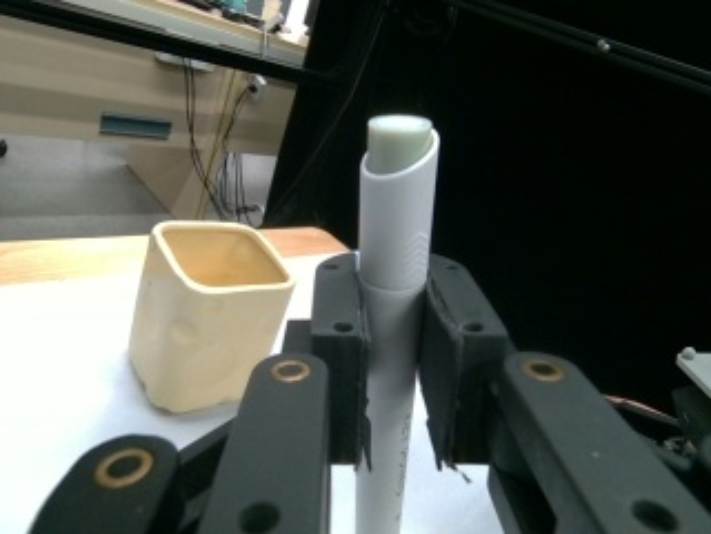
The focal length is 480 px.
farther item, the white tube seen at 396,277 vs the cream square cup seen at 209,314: The cream square cup
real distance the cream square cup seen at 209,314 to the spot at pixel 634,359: 1.14 m
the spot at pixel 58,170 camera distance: 1.81 m
